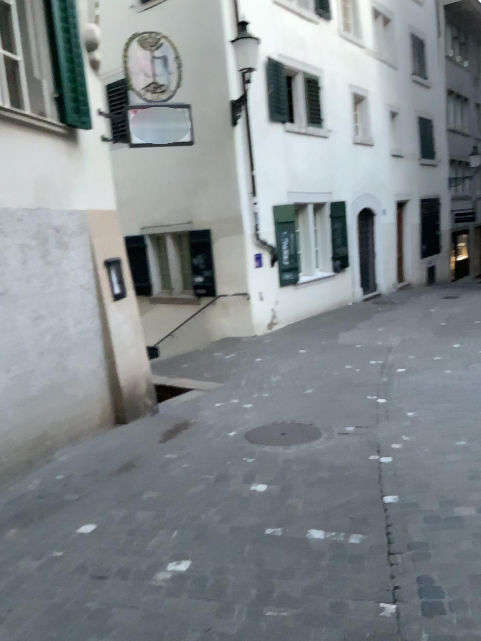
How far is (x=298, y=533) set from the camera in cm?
295

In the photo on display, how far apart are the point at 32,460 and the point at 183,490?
136 centimetres

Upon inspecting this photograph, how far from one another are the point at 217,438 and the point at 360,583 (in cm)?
246

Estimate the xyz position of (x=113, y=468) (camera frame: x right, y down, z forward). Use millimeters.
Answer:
(-965, 1180, 4109)

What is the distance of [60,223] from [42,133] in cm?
77

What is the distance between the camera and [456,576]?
247 centimetres

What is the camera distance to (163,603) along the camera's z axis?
2318 mm

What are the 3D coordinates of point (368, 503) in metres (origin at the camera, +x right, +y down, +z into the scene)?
(0.79, 1.17, 3.32)

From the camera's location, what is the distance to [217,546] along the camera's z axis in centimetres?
282

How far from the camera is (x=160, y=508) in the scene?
10.9 feet

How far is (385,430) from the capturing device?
4723 millimetres

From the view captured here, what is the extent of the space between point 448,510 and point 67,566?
6.96 ft

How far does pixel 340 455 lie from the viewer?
420cm

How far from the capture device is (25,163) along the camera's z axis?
428 cm

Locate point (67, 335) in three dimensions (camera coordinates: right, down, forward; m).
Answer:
(-1.54, 0.20, 4.84)

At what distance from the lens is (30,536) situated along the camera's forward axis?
3.01 meters
